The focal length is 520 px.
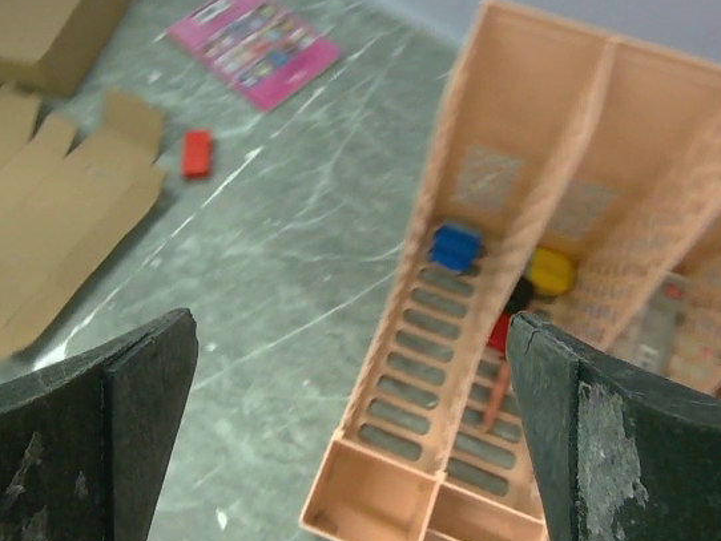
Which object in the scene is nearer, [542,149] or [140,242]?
[542,149]

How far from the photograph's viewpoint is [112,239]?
55.1 cm

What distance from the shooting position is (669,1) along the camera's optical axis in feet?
1.586

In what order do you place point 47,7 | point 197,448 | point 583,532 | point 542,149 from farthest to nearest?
point 47,7
point 197,448
point 542,149
point 583,532

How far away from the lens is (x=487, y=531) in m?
0.432

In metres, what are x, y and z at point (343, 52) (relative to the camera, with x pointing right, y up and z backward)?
(-0.021, 0.282, -0.669)

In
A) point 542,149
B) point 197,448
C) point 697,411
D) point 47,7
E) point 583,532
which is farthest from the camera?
point 47,7

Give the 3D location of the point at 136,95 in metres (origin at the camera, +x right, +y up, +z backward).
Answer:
(-0.274, 0.215, -0.636)

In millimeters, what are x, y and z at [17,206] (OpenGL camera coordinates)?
(-372, 70, -570)

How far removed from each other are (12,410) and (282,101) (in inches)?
23.65

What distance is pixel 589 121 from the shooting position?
282 mm

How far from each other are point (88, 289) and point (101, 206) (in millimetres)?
97

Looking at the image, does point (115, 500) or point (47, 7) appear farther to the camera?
point (47, 7)

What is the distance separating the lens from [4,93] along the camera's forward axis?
0.624m

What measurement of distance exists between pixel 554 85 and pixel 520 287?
0.671 ft

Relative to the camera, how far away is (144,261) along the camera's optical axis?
1.785 ft

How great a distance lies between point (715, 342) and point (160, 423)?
0.406 m

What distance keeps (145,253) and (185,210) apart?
0.062 metres

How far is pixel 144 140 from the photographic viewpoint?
1.971 ft

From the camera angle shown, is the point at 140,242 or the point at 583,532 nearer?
the point at 583,532

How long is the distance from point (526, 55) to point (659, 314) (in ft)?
0.838

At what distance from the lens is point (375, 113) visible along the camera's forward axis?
2.059 ft

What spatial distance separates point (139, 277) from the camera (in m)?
0.536
